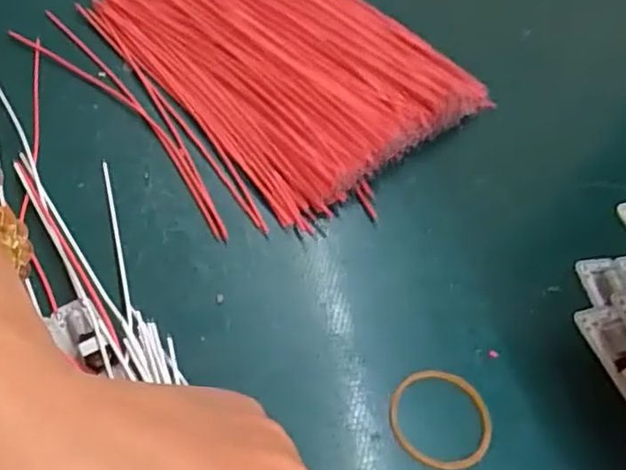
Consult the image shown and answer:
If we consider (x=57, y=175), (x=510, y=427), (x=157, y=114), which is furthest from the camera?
(x=157, y=114)

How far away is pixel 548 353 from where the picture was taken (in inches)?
9.27

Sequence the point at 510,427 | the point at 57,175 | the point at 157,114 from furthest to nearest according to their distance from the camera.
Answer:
the point at 157,114, the point at 57,175, the point at 510,427

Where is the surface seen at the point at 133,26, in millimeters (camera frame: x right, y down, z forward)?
(-80, -94, 284)

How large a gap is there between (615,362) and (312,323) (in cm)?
9.0

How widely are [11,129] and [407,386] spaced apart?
176 millimetres

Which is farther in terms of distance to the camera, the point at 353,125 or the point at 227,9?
the point at 227,9

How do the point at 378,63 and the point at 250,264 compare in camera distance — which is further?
the point at 378,63

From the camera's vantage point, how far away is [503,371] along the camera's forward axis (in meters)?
0.23

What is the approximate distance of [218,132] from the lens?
26.4cm

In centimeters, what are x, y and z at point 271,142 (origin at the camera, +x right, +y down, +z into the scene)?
(-1.7, -3.6, 25.6)

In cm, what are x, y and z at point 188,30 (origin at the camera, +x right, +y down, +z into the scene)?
(-5.4, -8.9, 28.0)

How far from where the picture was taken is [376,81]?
0.876 feet

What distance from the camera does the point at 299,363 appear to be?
0.710 feet

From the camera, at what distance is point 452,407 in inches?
8.55

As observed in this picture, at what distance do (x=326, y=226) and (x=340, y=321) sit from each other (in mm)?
41

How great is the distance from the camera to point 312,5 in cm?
28.4

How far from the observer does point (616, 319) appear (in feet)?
0.72

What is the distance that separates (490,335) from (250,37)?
14.9cm

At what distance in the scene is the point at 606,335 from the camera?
8.73 inches

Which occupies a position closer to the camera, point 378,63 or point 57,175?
point 57,175
